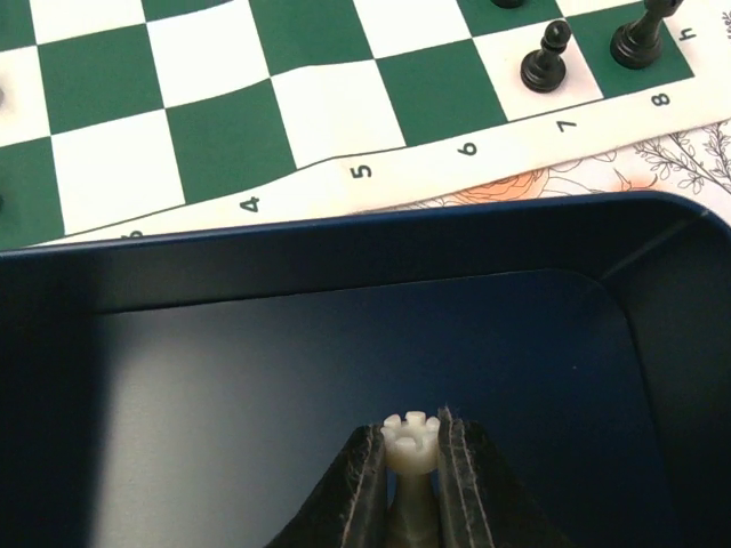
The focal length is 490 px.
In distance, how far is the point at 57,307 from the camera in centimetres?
13.4

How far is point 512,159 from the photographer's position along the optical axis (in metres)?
0.162

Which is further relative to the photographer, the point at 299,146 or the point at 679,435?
the point at 299,146

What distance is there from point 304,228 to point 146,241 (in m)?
0.029

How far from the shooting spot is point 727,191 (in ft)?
0.516

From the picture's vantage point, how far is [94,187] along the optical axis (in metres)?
0.163

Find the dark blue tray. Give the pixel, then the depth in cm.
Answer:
(723,343), 10.0 cm

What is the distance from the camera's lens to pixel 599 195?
94 millimetres

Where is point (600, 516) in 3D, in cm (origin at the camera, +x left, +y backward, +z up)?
(-6.5, -12.9, -6.7)

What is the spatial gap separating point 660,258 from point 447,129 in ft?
0.266

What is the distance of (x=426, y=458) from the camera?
8.7cm

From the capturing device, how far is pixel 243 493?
0.443ft

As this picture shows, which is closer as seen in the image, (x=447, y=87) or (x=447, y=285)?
(x=447, y=285)

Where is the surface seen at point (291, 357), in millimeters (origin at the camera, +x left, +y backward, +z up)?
(21, -145, -24)

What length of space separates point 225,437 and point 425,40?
0.148 metres

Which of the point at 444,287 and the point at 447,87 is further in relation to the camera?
the point at 447,87

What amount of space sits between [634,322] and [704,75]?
102 mm

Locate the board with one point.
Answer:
[221,126]

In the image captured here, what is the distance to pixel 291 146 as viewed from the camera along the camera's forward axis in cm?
16.4
